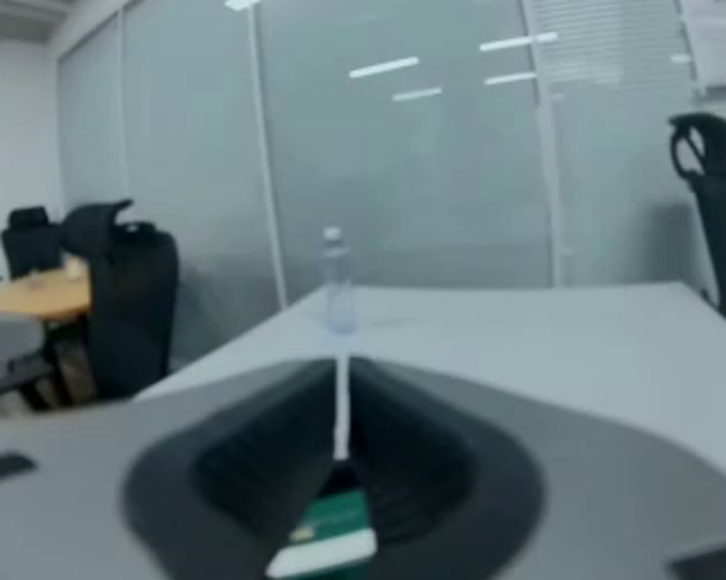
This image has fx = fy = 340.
(1) Estimate the camera's range to pixel (567, 321). [metres]
Solution: Close to 0.67 m.
(2) What's the distance from my viewpoint to pixel (160, 349), in metres?
Solution: 0.75 m, roughly.
(3) If I'm looking through this camera, how far away is pixel (506, 221), in metres?
Solution: Approximately 1.09 m.
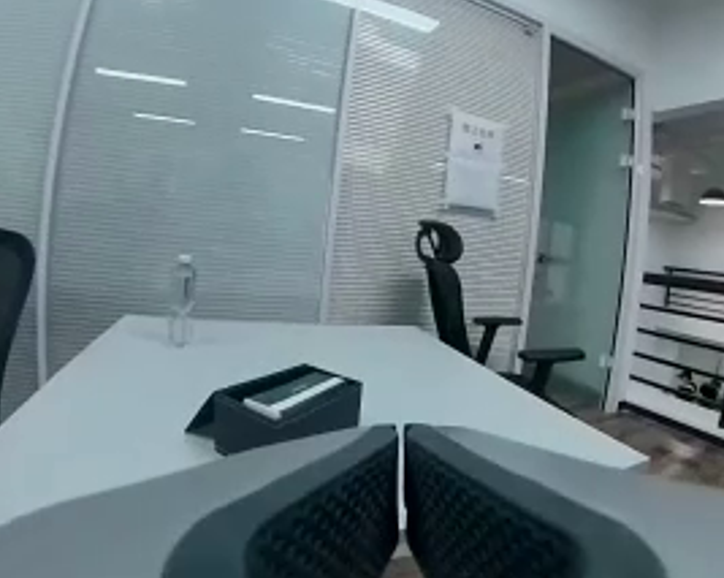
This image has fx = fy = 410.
(4) Estimate the camera's range to pixel (570, 36). [metres]
Solution: Close to 1.95 m.
(5) What's the distance from my viewpoint to pixel (158, 31), in metres?
Solution: 1.33 m, roughly.
(6) If I'm looking through this camera, how far away is pixel (456, 408), in metres?
Solution: Approximately 0.81 m.
